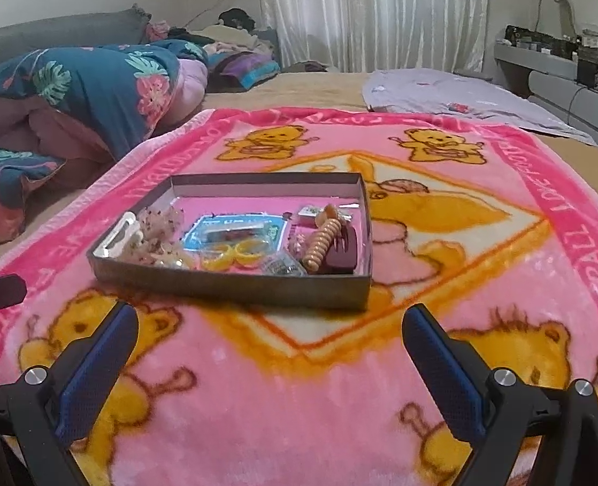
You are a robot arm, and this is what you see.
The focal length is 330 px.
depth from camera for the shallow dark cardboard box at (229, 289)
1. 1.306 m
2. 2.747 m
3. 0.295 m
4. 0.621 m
3

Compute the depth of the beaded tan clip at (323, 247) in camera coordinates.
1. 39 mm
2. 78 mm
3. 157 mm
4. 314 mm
4

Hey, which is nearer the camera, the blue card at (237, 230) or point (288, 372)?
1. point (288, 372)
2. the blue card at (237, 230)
1

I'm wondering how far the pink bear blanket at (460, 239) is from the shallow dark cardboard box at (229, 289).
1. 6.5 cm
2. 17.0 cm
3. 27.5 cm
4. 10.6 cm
3

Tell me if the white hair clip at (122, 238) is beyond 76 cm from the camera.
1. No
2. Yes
1

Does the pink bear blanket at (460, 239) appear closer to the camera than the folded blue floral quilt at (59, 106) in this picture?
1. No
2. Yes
2

